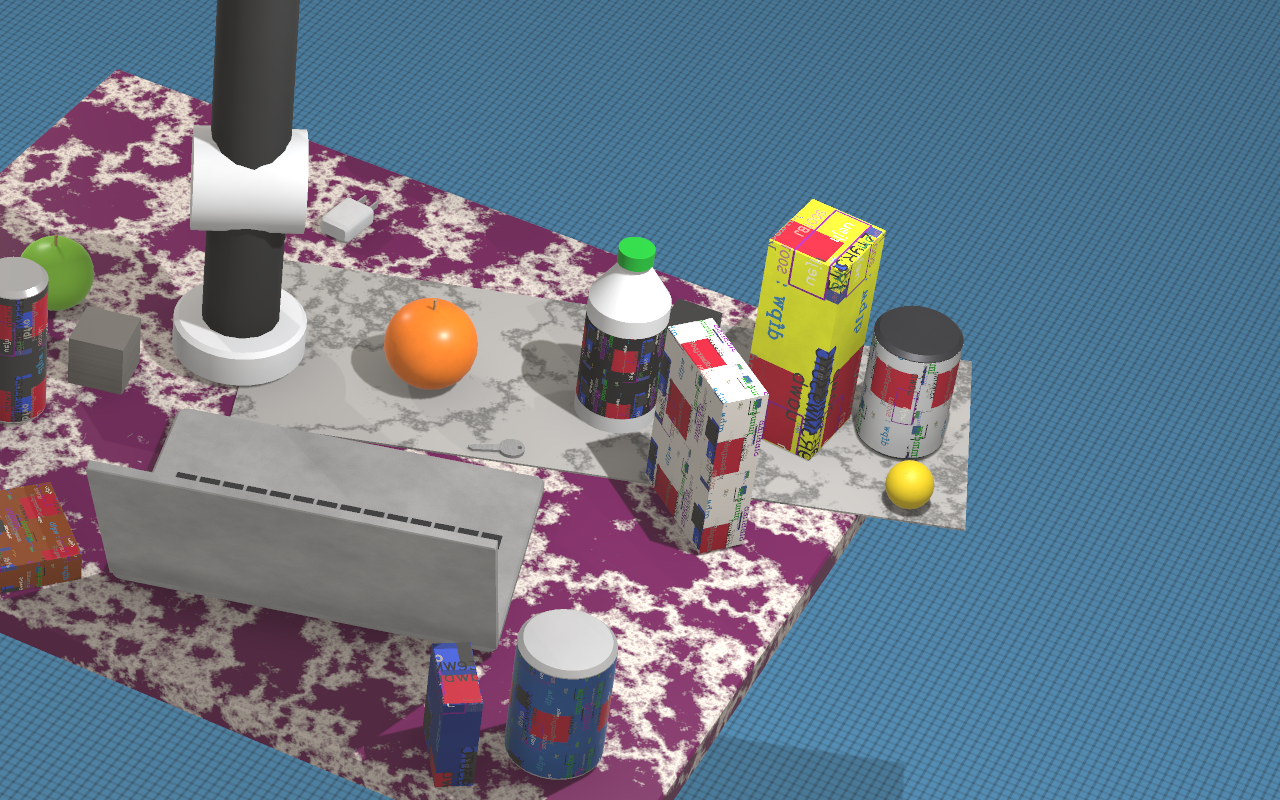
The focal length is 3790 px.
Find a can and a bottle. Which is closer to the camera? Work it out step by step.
Can: at (560, 694), depth ≈ 273.6 cm
Bottle: at (623, 342), depth ≈ 305.7 cm
Comparison: 273.6 < 305.7
Closer: can
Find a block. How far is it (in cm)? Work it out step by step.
Location: (104, 350)
Edges: (95, 388), (112, 312)
Size in pixels = √((112 − 95)² + (388 − 312)²) = 78 px
Physical size ≈ 6.4 cm
Distance from the camera = focal length × physical size / size in pixels = 3790 × 6.4 / 78 = 311.0 cm
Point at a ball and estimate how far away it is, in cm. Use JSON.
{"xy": [909, 484], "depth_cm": 305.6}
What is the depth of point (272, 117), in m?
2.982
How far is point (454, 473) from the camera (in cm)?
303.6
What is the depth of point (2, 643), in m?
4.031
